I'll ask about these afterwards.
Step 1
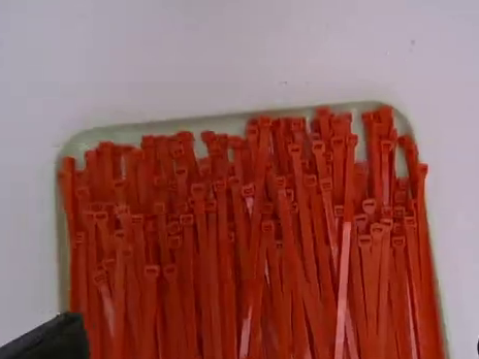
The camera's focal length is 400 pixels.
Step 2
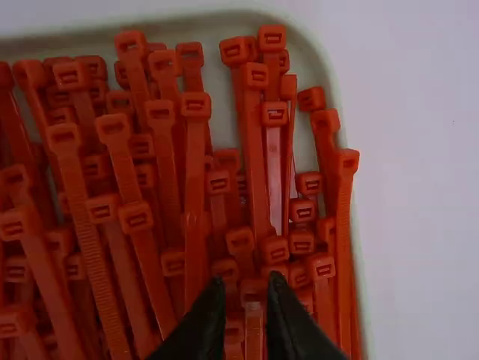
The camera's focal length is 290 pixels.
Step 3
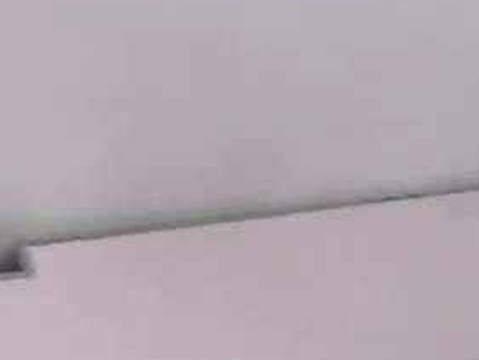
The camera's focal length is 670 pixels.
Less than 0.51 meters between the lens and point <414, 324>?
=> no
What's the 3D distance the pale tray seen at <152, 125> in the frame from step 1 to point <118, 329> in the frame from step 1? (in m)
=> 0.144 meters
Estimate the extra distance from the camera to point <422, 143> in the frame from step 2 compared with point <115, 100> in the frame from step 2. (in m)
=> 0.029 meters
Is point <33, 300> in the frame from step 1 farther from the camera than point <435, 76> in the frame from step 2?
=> yes
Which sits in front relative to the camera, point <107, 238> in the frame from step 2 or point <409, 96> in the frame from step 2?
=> point <107, 238> in the frame from step 2
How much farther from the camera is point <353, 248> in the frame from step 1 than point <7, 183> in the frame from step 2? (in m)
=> 0.181 meters
